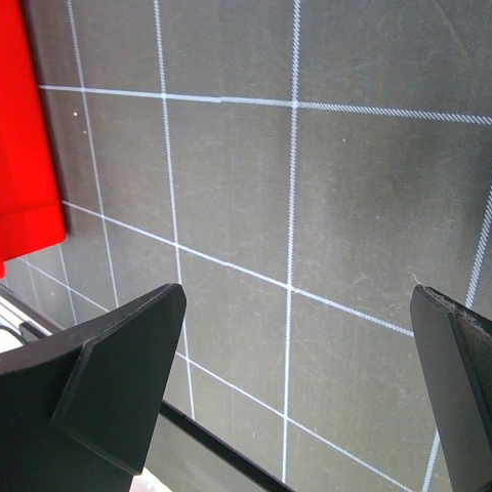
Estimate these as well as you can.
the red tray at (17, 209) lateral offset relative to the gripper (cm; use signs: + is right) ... -25.9
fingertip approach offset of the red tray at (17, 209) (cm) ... 17.6
